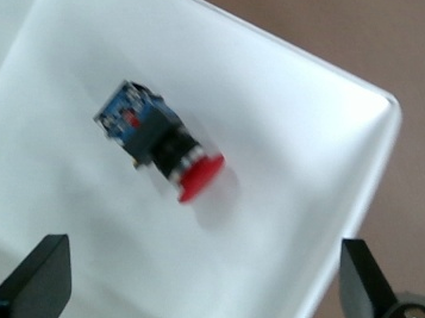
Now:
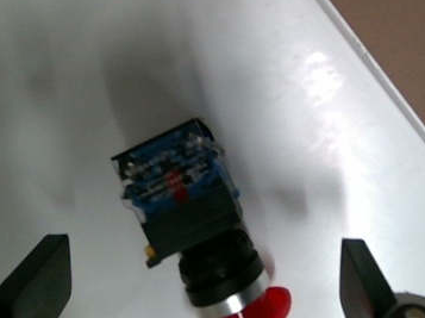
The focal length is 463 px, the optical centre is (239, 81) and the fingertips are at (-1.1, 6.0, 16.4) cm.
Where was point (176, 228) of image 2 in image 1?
[140, 140]
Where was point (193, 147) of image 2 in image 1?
[132, 96]
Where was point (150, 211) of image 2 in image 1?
[124, 138]
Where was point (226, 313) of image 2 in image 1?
[183, 169]
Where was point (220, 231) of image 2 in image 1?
[163, 131]
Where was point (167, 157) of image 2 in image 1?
[121, 107]
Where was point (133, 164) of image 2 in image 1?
[106, 118]
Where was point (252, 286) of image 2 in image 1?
[191, 150]
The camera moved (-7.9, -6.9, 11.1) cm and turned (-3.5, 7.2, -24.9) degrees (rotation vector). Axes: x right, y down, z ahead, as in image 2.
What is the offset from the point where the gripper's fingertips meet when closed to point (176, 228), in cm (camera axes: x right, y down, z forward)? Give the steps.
Match in image 1: (140, 140)
Lens distortion: small
Without the rotation = (140, 140) rotated by (3.5, -7.2, 24.9) degrees = (69, 53)
Parallax in y = 53 - 228 = -175 px
Pixels from centre = 53 - 81 = -28 px
Depth = (focal length * move down - pixels from centre * move ahead) / parallax = (463 * (-6.9) - (-28) * 11.1) / (-175) = (-3194.7 - (-310.8)) / (-175) = -2883.9 / (-175) = 16.5 cm
Right of the camera = (x - centre x) * depth / focal length = (176 - 239) * 16.5 / 463 = -2.2 cm
Down from the camera = (y - centre y) * depth / focal length = (228 - 81) * 16.5 / 463 = 5.2 cm
From the fingertips = (right, down, depth) - fingertips = (-2.2, 5.2, 16.5) - (-1.1, 6.0, 16.4) = (-1.1, -0.8, 0.1) cm
Between the fingers? yes
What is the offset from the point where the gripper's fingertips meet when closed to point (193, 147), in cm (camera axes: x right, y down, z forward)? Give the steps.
Match in image 1: (132, 96)
Lens distortion: small
Without the rotation = (132, 96) rotated by (3.5, -7.2, 24.9) degrees = (80, 7)
Parallax in y = 7 - 147 = -140 px
Pixels from centre = 7 - 81 = -74 px
Depth = (focal length * move down - pixels from centre * move ahead) / parallax = (463 * (-6.9) - (-74) * 11.1) / (-140) = (-3194.7 - (-821.4)) / (-140) = -2373.3 / (-140) = 17.0 cm
Right of the camera = (x - centre x) * depth / focal length = (193 - 239) * 17.0 / 463 = -1.7 cm
Down from the camera = (y - centre y) * depth / focal length = (147 - 81) * 17.0 / 463 = 2.4 cm
From the fingertips = (right, down, depth) - fingertips = (-1.7, 2.4, 17.0) - (-1.1, 6.0, 16.4) = (-0.6, -3.6, 0.6) cm
Between the fingers? no
